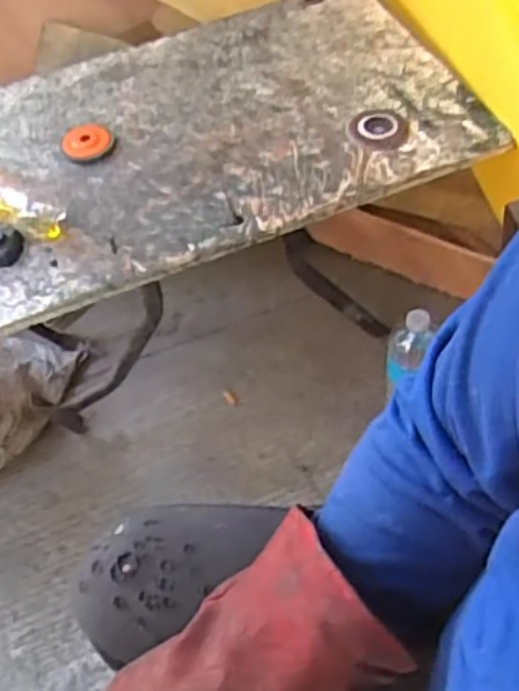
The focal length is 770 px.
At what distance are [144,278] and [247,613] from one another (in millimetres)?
500

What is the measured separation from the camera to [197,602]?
566 mm

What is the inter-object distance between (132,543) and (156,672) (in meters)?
0.116

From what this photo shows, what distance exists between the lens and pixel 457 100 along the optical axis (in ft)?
3.386

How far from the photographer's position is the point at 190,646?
0.510m

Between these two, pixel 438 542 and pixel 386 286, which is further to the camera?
pixel 386 286

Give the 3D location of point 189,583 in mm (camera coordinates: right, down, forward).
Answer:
(-52, 176, 569)

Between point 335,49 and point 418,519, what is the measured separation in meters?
0.845

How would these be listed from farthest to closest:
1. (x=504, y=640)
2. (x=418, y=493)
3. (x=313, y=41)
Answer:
1. (x=313, y=41)
2. (x=418, y=493)
3. (x=504, y=640)

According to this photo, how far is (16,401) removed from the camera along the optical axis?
49.60 inches

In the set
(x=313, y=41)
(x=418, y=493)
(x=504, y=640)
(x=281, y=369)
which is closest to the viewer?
(x=504, y=640)

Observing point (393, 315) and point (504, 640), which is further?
point (393, 315)

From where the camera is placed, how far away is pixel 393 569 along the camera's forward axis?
49.0 centimetres

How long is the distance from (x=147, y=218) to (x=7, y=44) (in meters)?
0.549

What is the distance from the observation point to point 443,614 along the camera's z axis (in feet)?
1.679

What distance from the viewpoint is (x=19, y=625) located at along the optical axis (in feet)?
3.639

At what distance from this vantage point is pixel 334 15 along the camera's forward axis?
1.180 m

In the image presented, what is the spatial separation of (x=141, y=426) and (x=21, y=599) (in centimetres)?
32.5

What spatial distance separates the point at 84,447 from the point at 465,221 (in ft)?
2.472

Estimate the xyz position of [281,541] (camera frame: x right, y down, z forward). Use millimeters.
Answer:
(14, 131, 513)

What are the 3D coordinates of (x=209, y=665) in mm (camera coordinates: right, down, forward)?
(-32, 204, 490)

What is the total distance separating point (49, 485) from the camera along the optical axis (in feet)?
4.054
